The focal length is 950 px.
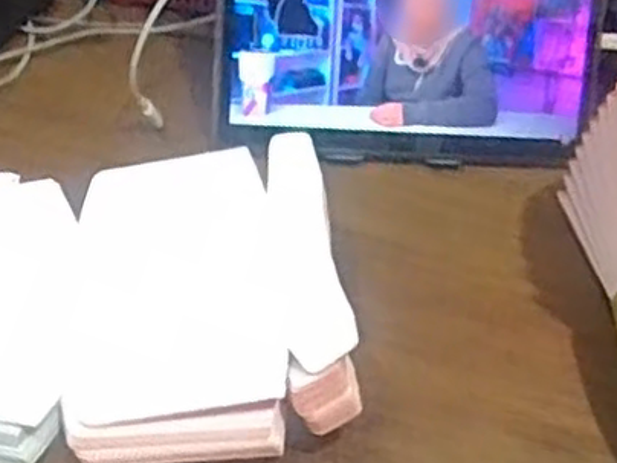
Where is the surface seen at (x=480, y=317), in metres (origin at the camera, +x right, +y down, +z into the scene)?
(0.099, 0.049, 0.549)

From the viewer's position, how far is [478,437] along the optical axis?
0.48 m

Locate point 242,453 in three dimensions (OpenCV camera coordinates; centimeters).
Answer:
(-3.1, 10.3, 44.0)

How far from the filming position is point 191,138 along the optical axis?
62.7 cm

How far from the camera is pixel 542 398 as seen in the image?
51.0 cm

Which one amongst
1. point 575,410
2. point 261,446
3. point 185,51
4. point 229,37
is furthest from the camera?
point 185,51

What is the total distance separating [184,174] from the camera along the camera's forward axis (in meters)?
0.55

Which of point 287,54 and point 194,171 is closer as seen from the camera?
point 194,171

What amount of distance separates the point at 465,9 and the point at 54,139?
28.1cm

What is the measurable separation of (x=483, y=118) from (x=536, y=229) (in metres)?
0.09

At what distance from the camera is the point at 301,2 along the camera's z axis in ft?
1.99

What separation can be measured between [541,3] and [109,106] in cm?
29.5

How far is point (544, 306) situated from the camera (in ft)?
1.83

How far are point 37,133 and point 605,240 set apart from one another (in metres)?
0.36

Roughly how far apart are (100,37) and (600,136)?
0.35 meters

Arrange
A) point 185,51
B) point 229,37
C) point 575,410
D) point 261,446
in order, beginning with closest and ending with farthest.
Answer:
point 261,446, point 575,410, point 229,37, point 185,51

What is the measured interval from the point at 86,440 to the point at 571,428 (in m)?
0.25

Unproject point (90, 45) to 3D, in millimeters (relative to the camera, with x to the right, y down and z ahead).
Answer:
(-155, -133, 674)

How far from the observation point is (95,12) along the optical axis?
0.71 meters

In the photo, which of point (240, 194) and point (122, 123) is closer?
point (240, 194)

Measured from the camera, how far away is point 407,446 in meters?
0.47

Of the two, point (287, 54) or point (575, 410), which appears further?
point (287, 54)

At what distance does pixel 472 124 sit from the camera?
0.64m
